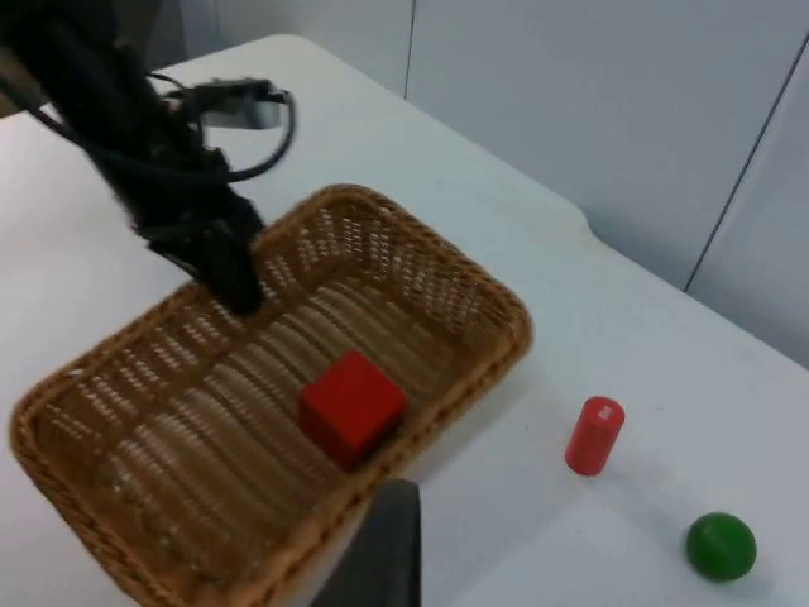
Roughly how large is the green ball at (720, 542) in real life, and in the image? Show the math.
Actual span ≈ 4.5 cm
Edge pixels: (720, 512), (720, 582)
Apparent span = 582 − 512 = 70 px
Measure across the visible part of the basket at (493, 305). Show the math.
Actual span ≈ 32.1 cm
Edge pixels: (86, 548), (458, 250)
Apparent span = √((458 − 86)² + (548 − 250)²) = 477 px
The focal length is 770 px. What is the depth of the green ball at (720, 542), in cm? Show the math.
Depth = focal length × actual span / apparent span = 770 × 4.5 / 70 = 49.5 cm
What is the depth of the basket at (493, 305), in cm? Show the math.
Depth = focal length × actual span / apparent span = 770 × 32.1 / 477 = 51.8 cm
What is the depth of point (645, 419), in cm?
62.2
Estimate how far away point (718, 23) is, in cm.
63.6
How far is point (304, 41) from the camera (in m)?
1.030
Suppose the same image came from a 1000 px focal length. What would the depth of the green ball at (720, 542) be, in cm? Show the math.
Depth = focal length × actual span / apparent span = 1000 × 4.5 / 70 = 64.3 cm
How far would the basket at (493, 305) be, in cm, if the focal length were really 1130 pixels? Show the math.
Depth = focal length × actual span / apparent span = 1130 × 32.1 / 477 = 76.0 cm
